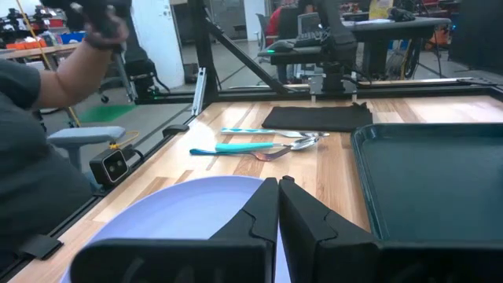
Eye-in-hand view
Relative to my fingers, the plate at (184,212) is on my left.
The horizontal offset in the image from the tool tip to the tray at (430,164) is 26 centimetres right.
Along the tool axis, the tray at (430,164) sits beyond the tool tip by 26 centimetres.
Looking through the camera, the plate at (184,212) is about 33 centimetres away.
Judging by the wrist camera, the tool tip reaches alignment with the plate at (184,212) by moving down.
